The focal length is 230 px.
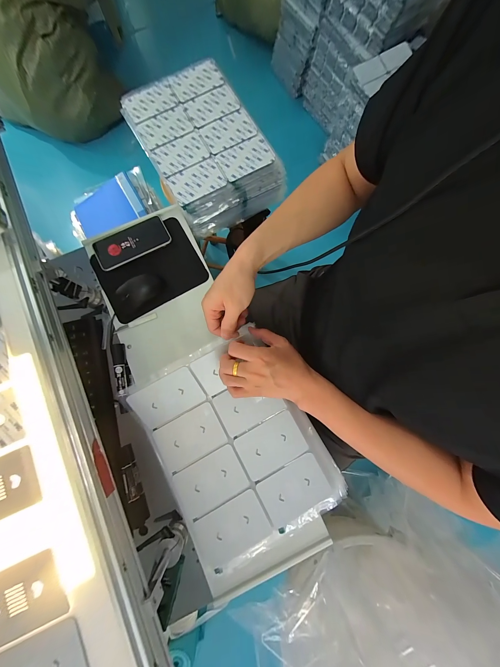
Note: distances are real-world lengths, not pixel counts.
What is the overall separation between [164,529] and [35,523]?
20.0 cm

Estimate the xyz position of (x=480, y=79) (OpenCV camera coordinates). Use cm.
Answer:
(16.2, -17.8, 16.3)

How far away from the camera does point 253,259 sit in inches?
14.29

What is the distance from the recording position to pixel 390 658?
0.420 meters

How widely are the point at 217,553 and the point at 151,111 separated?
931 millimetres

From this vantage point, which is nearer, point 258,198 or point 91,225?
point 258,198

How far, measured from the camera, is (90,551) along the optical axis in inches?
11.55

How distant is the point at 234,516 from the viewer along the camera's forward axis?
398 millimetres

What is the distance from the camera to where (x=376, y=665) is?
1.354ft

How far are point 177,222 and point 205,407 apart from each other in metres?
0.427

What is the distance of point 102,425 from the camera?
44.8 centimetres

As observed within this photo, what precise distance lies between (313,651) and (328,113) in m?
2.033

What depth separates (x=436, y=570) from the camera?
1.776 feet

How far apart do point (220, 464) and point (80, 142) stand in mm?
2132

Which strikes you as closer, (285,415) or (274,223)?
(274,223)

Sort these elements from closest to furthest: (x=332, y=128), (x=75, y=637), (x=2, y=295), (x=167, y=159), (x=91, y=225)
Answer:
(x=75, y=637), (x=2, y=295), (x=167, y=159), (x=91, y=225), (x=332, y=128)

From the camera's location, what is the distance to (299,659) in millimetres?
488

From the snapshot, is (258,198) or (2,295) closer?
(2,295)

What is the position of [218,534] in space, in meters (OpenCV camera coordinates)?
(-0.053, 0.341, 0.394)

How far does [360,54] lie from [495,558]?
1733 millimetres

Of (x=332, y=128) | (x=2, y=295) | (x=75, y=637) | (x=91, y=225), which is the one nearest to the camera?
(x=75, y=637)

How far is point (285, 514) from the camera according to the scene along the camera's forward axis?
0.398 m

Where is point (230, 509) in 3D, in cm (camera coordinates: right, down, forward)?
(-3.4, 30.4, 40.0)
